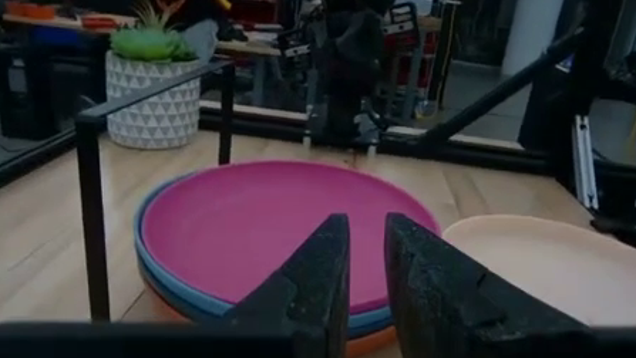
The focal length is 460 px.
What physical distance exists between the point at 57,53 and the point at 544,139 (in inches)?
98.02

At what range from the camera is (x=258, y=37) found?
2.826 meters

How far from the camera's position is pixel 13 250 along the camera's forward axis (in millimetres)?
398

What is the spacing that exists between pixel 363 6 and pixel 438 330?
0.575 m

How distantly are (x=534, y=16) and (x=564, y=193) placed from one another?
3.965 meters

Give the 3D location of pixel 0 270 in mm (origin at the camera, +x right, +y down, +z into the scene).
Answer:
(-250, 72, 371)

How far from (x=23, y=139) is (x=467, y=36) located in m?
3.618

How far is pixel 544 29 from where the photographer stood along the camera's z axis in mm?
3995

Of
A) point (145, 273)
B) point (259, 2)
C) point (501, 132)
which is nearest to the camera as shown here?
point (145, 273)

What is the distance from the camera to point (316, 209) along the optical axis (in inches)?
15.10

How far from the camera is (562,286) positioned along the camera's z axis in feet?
1.194

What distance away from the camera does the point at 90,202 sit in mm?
228

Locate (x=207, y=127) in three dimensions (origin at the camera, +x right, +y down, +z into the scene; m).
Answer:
(-0.186, -0.088, 0.777)

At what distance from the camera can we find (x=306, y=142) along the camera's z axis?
740 mm

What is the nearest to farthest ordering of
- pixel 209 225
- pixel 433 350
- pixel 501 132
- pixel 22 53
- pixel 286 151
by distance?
pixel 433 350, pixel 209 225, pixel 286 151, pixel 501 132, pixel 22 53

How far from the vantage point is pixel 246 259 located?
32.8cm

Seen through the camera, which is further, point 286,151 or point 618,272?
point 286,151

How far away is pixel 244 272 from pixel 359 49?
0.339m

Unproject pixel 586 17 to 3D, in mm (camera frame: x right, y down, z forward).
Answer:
(412, -247, 677)

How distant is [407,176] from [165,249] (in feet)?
1.445

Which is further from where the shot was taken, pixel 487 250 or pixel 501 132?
pixel 501 132

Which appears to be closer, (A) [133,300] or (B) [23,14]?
(A) [133,300]

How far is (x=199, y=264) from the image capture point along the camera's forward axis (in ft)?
1.003
